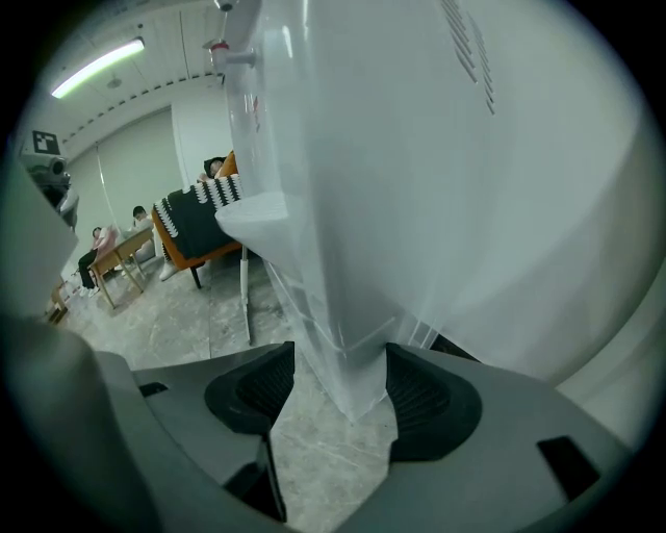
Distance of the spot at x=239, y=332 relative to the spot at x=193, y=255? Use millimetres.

540

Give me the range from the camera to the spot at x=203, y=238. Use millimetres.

685

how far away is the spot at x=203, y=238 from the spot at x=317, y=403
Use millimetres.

905

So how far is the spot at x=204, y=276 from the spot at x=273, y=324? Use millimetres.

790

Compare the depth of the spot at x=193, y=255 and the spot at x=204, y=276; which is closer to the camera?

spot at x=193, y=255

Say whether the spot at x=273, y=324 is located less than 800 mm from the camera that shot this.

Yes

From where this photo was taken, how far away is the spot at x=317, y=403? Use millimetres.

339

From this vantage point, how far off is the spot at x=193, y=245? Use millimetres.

664

